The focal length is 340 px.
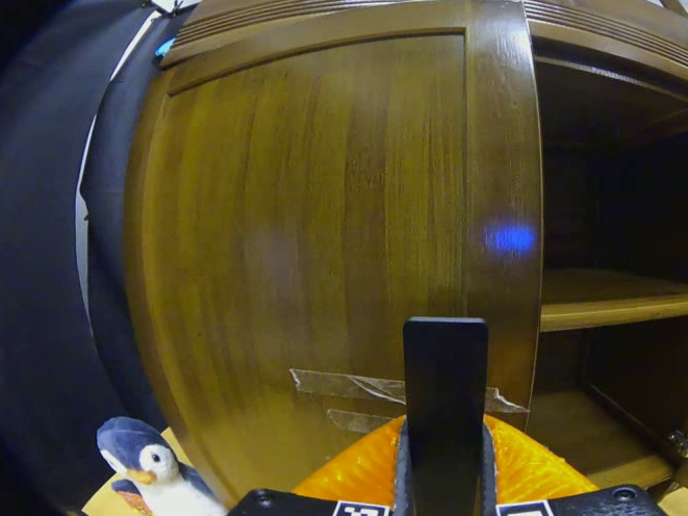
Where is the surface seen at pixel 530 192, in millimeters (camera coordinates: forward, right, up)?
(128, 80, 34)

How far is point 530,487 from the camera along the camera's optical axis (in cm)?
6.2

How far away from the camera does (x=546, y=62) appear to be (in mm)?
165

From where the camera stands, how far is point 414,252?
0.151 m

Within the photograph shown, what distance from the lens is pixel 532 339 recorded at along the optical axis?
13.3 centimetres

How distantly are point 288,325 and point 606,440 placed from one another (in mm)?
460

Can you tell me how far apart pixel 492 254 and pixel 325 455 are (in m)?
0.178

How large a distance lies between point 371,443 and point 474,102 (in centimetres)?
17.6

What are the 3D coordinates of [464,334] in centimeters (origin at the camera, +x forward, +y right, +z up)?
(11.1, 4.3, -3.2)

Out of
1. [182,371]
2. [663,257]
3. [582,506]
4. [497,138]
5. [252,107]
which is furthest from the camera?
[663,257]

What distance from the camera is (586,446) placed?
290mm

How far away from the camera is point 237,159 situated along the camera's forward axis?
18.1 cm

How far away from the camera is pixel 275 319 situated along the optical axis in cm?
18.4

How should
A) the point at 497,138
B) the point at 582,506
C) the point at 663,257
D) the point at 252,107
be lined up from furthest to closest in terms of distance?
the point at 663,257 → the point at 252,107 → the point at 497,138 → the point at 582,506

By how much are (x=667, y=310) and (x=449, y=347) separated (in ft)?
0.625

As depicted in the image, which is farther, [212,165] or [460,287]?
[212,165]

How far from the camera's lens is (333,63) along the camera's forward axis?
154 millimetres

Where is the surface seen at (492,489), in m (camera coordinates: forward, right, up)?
(0.066, 0.036, -0.076)

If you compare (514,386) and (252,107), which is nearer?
(514,386)

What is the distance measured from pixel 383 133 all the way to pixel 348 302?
0.095m

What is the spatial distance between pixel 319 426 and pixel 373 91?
8.50 inches

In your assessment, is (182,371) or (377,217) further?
(182,371)

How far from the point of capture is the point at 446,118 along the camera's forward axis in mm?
139
